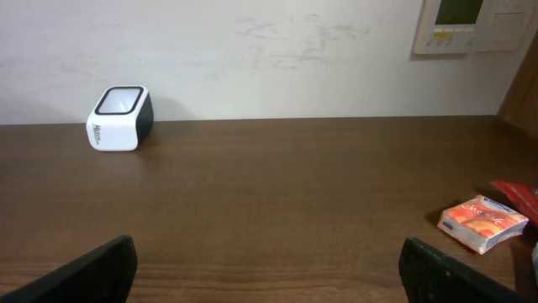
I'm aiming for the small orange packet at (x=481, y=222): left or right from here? right
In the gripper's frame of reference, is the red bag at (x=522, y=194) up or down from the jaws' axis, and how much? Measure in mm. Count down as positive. 120
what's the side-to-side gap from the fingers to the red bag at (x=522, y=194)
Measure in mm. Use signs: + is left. -321
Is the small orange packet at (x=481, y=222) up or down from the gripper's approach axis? down
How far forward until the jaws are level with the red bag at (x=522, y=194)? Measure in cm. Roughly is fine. 22
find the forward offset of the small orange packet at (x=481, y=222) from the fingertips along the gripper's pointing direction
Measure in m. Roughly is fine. 0.17
